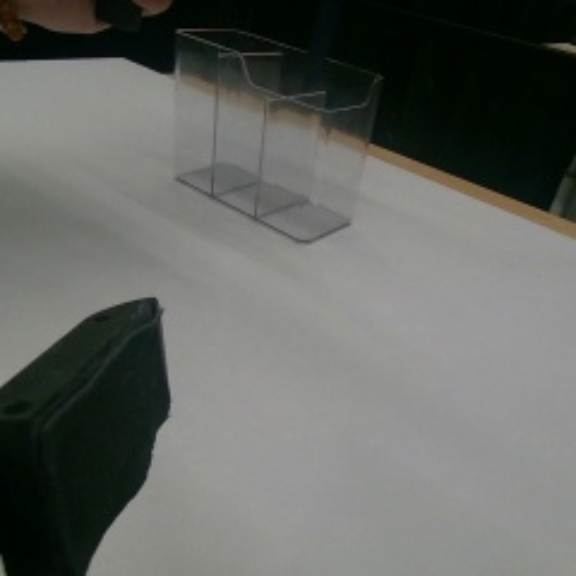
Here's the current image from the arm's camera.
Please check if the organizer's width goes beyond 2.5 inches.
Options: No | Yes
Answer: Yes
